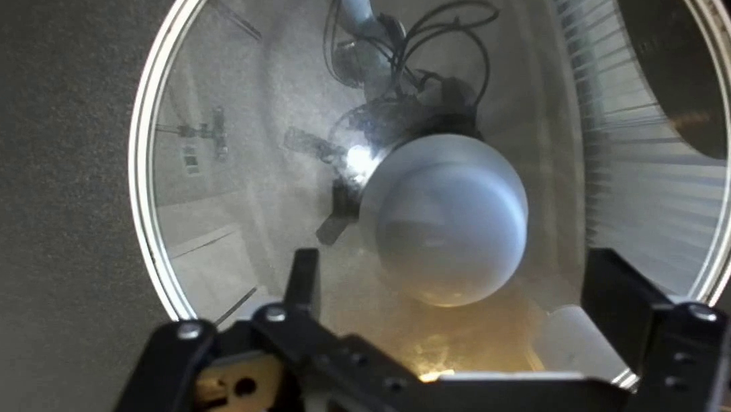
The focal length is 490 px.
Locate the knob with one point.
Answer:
(452,227)

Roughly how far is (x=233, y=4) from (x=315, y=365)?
17.4 centimetres

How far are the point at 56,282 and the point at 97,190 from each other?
0.057m

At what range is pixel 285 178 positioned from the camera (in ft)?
0.789

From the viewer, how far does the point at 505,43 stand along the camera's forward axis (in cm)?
21.7

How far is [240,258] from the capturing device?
0.813 ft

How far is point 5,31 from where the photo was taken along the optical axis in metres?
0.222

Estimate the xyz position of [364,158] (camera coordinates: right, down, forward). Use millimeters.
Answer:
(0, -22, 234)

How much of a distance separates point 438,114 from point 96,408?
0.242 m

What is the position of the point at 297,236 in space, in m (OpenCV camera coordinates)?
(-0.034, 0.015, 0.246)

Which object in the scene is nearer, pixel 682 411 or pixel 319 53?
pixel 682 411

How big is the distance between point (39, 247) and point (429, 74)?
21.0 centimetres

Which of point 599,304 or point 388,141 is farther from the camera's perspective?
point 388,141

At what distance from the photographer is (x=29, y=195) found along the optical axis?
0.788 feet

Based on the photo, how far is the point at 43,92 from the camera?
22.7 centimetres

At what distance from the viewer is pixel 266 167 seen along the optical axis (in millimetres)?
239

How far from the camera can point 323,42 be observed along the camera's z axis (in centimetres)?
22.0

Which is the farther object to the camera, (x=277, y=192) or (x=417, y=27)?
(x=277, y=192)
